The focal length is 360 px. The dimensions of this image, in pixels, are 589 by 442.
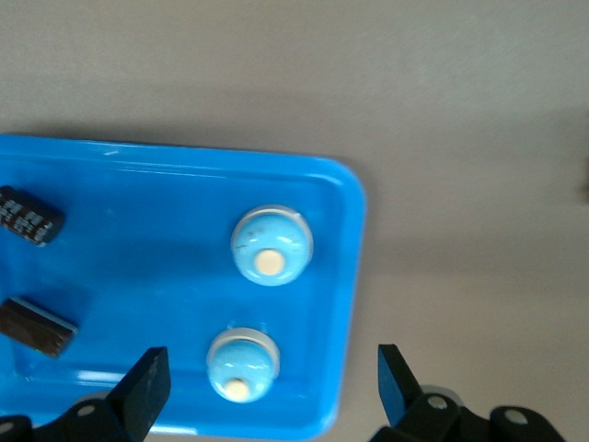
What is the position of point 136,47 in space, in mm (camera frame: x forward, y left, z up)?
(255, 116, 126)

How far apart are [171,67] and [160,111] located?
33 mm

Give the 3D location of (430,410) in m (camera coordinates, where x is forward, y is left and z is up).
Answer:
(0.101, -0.038, -0.054)

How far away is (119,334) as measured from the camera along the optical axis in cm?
32.9

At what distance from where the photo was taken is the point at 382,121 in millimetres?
270

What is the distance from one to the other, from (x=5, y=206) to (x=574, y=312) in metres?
0.483

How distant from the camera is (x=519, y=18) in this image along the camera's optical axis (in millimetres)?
248

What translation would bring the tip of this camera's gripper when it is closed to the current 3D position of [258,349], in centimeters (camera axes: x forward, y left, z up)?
(14.1, 2.2, -4.9)

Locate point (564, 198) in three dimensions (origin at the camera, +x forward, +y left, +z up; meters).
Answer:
(0.287, -0.218, 0.020)

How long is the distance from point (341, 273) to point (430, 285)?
9.2cm

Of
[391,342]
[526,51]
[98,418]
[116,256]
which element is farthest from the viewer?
[391,342]

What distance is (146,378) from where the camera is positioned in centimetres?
12.7

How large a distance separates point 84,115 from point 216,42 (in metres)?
0.117

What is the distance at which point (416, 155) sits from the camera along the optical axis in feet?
0.910

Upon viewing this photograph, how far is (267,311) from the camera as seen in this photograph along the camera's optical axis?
0.319 m

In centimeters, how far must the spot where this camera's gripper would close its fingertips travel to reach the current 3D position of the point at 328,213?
14.6

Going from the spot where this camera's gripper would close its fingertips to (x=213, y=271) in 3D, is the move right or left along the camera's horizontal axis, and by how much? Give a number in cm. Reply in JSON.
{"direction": "left", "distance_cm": 6.1}

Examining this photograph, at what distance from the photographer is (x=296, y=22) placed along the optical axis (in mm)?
250

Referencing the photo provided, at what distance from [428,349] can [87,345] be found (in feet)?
1.053

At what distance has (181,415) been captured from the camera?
13.12 inches

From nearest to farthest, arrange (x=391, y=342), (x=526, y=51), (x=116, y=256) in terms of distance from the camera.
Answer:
(x=526, y=51), (x=116, y=256), (x=391, y=342)

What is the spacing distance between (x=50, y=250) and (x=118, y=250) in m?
0.059

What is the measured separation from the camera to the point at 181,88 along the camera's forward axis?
26.4 centimetres

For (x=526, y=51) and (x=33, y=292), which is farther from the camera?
(x=33, y=292)

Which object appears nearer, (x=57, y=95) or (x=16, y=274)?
(x=57, y=95)

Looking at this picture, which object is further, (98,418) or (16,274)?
(16,274)

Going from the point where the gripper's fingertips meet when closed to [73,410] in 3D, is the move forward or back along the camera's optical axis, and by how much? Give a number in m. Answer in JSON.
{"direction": "back", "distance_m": 0.061}
